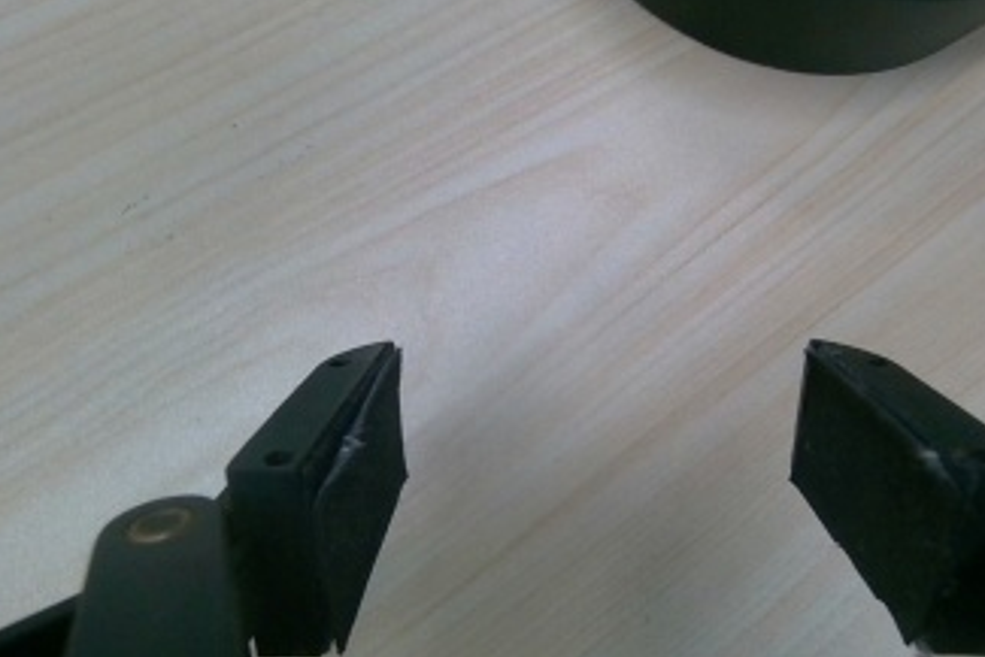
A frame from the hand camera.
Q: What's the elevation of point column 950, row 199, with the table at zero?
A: Its height is 0.0 centimetres.
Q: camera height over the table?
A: The camera is at 14.9 centimetres.
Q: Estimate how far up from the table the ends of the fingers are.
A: The tips are 3.8 centimetres up.
